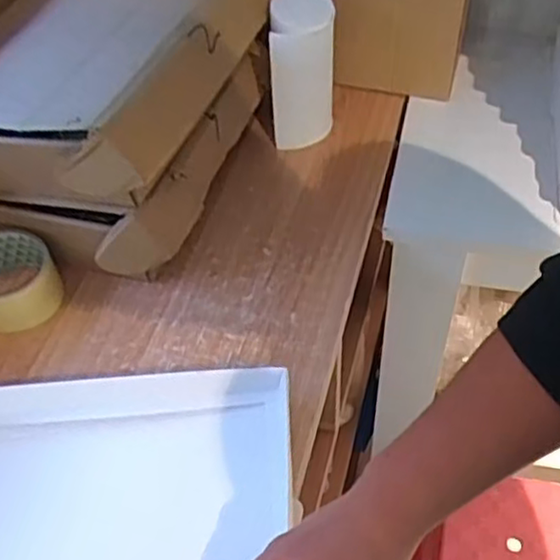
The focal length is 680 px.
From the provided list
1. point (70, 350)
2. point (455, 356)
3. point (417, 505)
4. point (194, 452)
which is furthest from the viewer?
point (455, 356)

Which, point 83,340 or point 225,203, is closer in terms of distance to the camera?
point 83,340

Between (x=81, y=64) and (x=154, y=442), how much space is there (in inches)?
13.77

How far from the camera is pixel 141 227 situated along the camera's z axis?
0.61m

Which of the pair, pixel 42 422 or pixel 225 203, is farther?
pixel 225 203

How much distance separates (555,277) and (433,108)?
0.55 metres

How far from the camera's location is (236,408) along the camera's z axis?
544mm

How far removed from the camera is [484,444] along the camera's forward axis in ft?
1.15

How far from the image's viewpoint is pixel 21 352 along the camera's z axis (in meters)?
0.62

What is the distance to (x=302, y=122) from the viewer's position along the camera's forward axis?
2.575 ft

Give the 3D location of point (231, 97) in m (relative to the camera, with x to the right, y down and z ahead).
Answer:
(-0.045, -0.179, 0.740)

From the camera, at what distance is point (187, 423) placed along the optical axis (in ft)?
1.79

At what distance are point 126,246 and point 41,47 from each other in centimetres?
22.5

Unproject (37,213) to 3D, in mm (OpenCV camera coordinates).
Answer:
(-207, -53, 641)

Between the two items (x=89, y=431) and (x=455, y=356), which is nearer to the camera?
(x=89, y=431)

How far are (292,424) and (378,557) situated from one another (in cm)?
20.0

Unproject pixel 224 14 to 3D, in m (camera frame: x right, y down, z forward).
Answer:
(-0.047, -0.238, 0.687)

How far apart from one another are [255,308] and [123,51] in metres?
0.25

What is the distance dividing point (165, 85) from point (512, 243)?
368mm

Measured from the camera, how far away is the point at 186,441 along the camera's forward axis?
541mm

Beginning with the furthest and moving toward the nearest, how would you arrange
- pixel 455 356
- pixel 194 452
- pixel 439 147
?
pixel 455 356
pixel 439 147
pixel 194 452

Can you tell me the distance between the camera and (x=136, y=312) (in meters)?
0.64

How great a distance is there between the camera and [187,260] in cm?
68.3
